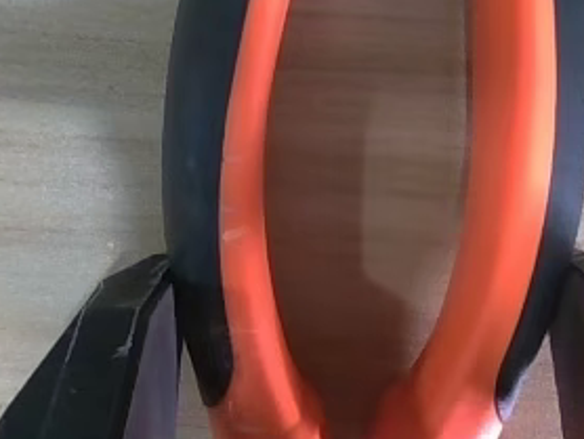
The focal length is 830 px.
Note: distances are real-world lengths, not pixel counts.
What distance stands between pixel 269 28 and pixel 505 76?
3.1 cm

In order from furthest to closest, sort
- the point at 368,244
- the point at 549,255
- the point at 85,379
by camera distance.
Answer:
the point at 368,244 > the point at 549,255 > the point at 85,379

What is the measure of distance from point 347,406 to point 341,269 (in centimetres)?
2.3

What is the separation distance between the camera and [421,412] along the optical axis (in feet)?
0.374

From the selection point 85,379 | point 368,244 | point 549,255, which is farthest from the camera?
point 368,244

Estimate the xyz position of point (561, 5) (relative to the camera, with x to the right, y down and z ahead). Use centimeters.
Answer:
(3.5, -2.7, 10.6)

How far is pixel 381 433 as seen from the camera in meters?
0.118

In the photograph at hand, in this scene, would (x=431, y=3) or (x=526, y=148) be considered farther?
(x=431, y=3)

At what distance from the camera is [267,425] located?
0.111 m

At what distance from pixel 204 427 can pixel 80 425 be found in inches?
2.05

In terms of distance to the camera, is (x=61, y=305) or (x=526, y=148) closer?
(x=526, y=148)

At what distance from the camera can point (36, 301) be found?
131mm

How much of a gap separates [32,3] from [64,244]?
3.7cm

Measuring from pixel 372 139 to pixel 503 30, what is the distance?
0.100ft

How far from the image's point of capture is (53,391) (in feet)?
0.287

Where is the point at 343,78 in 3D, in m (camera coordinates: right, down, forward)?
(0.008, -0.022, 0.130)

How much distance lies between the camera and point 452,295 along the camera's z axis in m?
0.113

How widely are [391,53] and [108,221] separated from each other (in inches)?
2.02

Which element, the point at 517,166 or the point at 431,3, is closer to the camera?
the point at 517,166

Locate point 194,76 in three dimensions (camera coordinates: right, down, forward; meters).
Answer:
(-0.012, -0.018, 0.107)

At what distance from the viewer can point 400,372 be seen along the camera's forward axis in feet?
0.449

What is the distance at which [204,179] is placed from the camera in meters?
0.109

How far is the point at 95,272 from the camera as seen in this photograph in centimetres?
13.0
